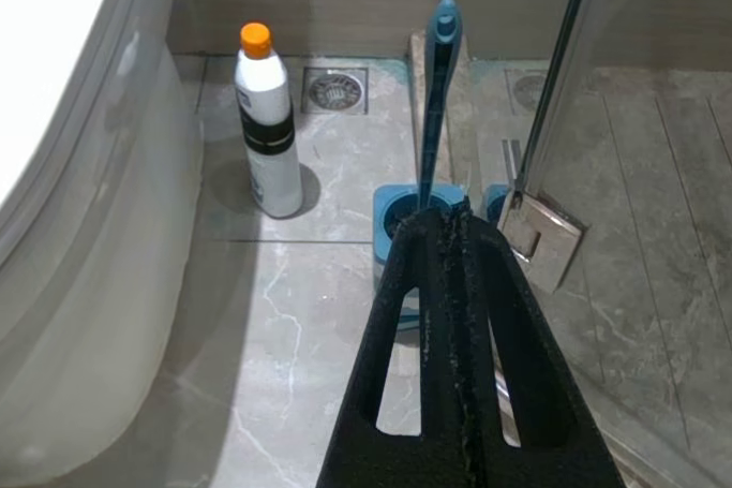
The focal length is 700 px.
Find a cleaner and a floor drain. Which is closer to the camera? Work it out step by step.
Cleaner: at (259, 75), depth ≈ 75.5 cm
Floor drain: at (335, 89), depth ≈ 108.5 cm
Depths: 75.5 < 108.5
Closer to the camera: cleaner
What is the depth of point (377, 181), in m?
0.989
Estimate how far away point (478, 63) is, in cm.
105.8
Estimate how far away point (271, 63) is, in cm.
75.7
